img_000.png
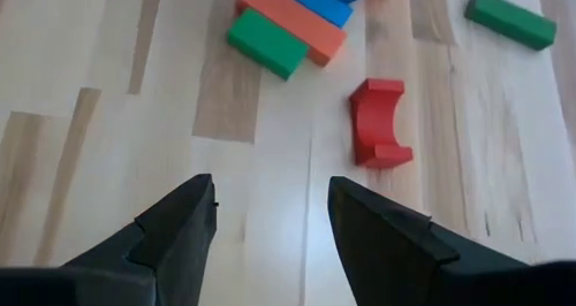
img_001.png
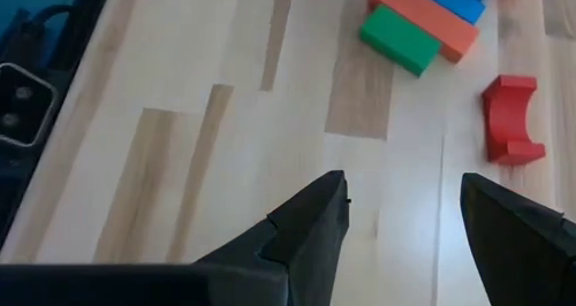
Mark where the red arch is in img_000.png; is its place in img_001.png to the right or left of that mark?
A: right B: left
A
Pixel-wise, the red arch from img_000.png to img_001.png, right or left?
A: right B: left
A
